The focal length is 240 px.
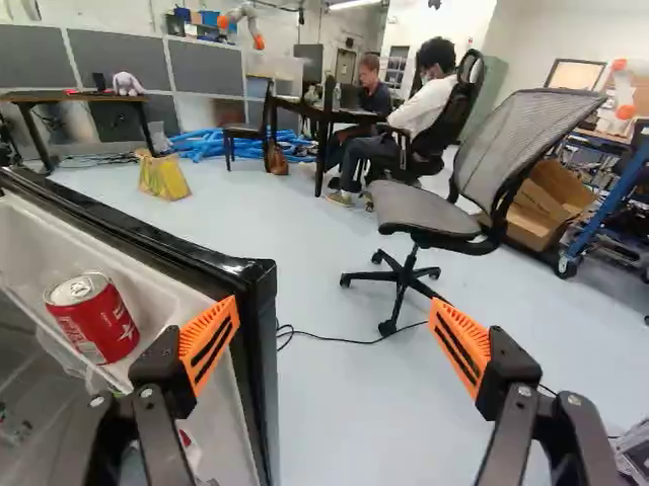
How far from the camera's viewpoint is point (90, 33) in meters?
2.125

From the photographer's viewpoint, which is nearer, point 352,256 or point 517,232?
point 352,256

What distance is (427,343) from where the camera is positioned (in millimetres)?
1136

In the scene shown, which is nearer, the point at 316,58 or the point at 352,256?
the point at 352,256

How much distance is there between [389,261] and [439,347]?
1.773 ft

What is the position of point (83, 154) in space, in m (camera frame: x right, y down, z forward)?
(-2.714, -1.077, 2.508)

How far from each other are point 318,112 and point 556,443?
233.9cm

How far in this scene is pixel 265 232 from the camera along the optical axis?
1.779 metres

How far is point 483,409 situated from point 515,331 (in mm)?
1471

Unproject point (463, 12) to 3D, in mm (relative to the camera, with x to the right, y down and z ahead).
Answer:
(2751, -5212, 5025)

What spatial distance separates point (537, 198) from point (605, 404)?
138.6 centimetres

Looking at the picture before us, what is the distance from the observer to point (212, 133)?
3117 millimetres

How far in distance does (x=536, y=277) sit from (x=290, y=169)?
2.715m

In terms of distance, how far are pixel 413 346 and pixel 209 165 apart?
289.3 centimetres

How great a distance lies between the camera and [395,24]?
6.044 m

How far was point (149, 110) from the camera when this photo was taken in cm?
271.0

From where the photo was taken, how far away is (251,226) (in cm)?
182.6

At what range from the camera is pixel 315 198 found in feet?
7.856

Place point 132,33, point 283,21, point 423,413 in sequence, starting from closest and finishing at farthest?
point 423,413
point 132,33
point 283,21

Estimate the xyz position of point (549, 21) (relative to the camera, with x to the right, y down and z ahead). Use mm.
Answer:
(4448, -4872, 4761)

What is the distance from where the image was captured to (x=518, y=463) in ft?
0.260

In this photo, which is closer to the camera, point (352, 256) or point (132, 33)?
point (352, 256)

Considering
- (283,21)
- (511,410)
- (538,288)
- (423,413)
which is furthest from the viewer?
(283,21)
